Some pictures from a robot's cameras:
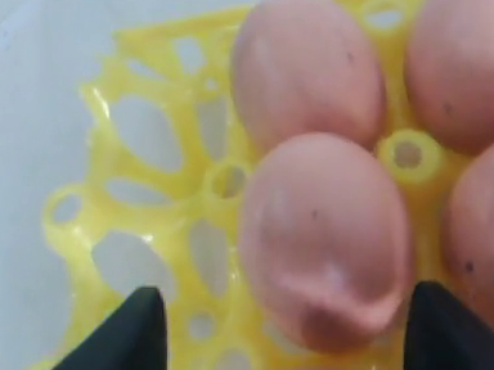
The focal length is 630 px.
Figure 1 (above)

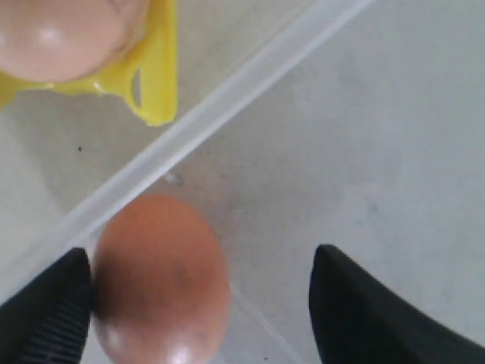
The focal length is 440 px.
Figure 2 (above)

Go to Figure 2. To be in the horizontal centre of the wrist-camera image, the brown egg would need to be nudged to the right.
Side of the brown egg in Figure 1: right.
